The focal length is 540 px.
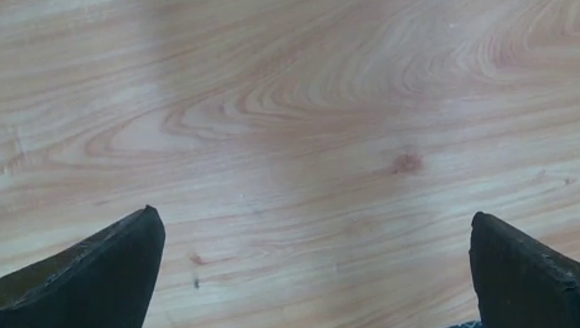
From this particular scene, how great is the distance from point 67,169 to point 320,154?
13.4 centimetres

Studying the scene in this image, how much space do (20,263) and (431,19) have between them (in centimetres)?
25.9

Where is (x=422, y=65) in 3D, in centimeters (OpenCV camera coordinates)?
(7.1, -5.3, 28.7)

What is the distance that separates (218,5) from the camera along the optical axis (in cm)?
27.0

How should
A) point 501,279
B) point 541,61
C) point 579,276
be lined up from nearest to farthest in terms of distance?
1. point 579,276
2. point 501,279
3. point 541,61

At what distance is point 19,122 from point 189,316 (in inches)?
5.61

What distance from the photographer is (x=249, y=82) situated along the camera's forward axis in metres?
0.283

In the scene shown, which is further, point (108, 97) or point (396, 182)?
point (396, 182)

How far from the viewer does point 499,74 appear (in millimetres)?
291

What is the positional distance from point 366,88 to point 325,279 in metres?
0.117

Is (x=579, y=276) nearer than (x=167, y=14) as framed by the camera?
Yes

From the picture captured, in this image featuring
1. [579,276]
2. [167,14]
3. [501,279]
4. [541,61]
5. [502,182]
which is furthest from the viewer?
[502,182]

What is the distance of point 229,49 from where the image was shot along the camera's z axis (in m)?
0.277

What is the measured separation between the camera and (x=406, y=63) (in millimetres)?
286

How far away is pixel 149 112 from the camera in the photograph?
28.4cm

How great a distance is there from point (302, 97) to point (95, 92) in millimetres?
105

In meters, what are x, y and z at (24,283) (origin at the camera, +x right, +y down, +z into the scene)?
(-0.045, 0.020, 0.093)

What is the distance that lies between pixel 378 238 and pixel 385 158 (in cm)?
4.9

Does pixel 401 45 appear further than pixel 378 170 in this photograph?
No

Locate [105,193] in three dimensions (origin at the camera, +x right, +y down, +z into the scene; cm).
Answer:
(-9.8, 1.6, 29.6)

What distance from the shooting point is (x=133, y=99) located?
28.1 cm

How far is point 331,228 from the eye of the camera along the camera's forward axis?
0.313 meters

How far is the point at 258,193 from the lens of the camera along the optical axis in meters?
0.303
